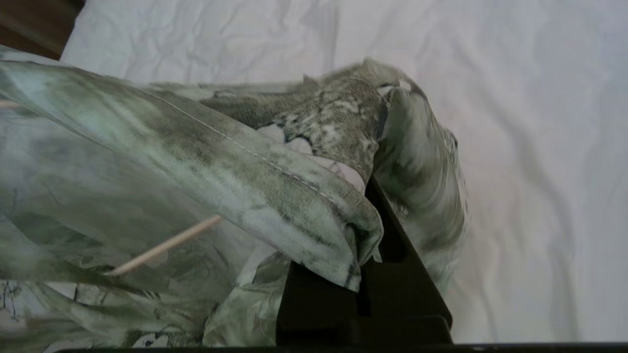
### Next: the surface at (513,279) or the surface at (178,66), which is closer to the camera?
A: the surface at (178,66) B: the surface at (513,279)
B

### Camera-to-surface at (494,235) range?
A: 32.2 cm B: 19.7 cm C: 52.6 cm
A

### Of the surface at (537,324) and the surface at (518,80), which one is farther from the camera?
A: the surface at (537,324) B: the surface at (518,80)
B

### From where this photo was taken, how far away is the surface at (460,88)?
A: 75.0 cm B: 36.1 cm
B

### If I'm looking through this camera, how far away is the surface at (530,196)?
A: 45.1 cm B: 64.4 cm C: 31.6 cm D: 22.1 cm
C

